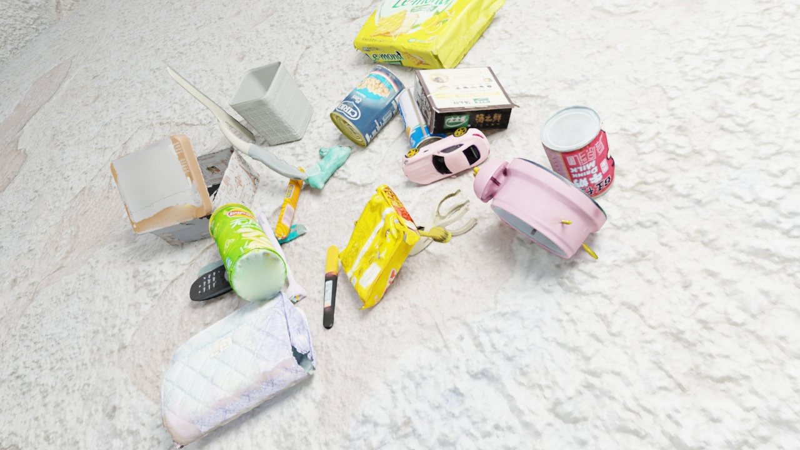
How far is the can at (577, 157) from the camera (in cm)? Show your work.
Endpoints: (561, 109), (597, 196)
Actual size ≈ 10.6 cm
Size in pixels = sqrt((597 - 561)^2 + (196 - 109)^2) = 94 px
Focal length ≈ 570 px
Depth = focal length * actual size / size in pixels = 570 * 10.6 / 94 = 64.3 cm
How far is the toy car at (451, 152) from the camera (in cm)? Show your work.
Endpoints: (404, 174), (487, 138)
Actual size ≈ 12.1 cm
Size in pixels = sqrt((487 - 404)^2 + (174 - 138)^2) = 90 px
Depth = focal length * actual size / size in pixels = 570 * 12.1 / 90 = 76.6 cm
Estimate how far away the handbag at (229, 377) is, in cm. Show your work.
Endpoints: (161, 407), (307, 323)
Actual size ≈ 21.2 cm
Size in pixels = sqrt((307 - 161)^2 + (407 - 323)^2) = 168 px
Depth = focal length * actual size / size in pixels = 570 * 21.2 / 168 = 71.9 cm
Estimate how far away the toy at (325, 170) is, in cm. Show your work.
Endpoints: (347, 146), (312, 187)
Actual size ≈ 8.7 cm
Size in pixels = sqrt((347 - 312)^2 + (187 - 146)^2) = 54 px
Depth = focal length * actual size / size in pixels = 570 * 8.7 / 54 = 91.8 cm
